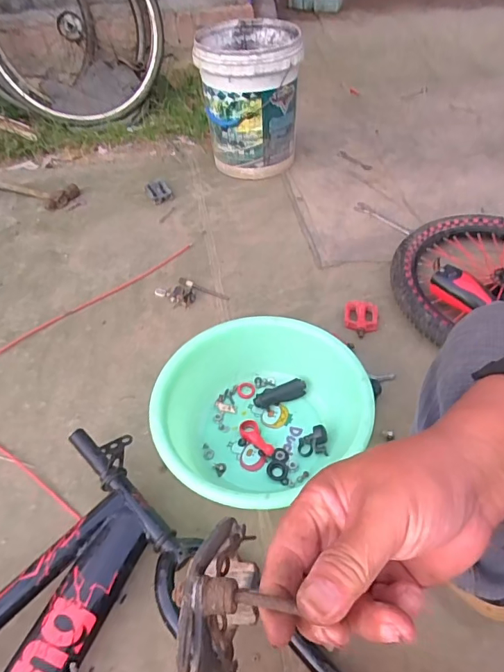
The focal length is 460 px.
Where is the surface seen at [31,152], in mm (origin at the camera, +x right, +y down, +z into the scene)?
(-750, -628, 1576)

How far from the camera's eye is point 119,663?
2.019 feet

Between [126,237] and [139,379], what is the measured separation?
0.495 m

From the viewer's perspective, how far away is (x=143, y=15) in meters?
1.746

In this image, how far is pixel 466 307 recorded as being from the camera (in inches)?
37.33

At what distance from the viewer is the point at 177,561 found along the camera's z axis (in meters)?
0.644

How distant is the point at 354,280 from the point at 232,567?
0.899 m

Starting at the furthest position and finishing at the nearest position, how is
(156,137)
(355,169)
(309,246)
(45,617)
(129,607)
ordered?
(156,137) → (355,169) → (309,246) → (129,607) → (45,617)

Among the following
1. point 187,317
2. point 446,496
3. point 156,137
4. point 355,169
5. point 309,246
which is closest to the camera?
point 446,496

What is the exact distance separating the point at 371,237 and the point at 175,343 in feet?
1.997

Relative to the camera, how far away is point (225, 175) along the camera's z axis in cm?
148.0

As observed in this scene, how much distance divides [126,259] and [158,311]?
0.224m

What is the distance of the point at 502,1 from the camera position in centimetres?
176.5

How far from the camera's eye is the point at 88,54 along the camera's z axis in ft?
5.543

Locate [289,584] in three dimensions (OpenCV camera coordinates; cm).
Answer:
(1.9, 12.2, 22.4)

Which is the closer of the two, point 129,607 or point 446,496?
point 446,496

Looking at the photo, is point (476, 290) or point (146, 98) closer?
point (476, 290)

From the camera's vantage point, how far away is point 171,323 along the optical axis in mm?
1016

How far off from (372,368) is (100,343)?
576mm

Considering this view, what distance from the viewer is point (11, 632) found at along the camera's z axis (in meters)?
0.641

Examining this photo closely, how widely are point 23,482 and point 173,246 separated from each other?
67.7 cm

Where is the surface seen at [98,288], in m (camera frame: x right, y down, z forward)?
(-0.372, -0.116, 1.120)
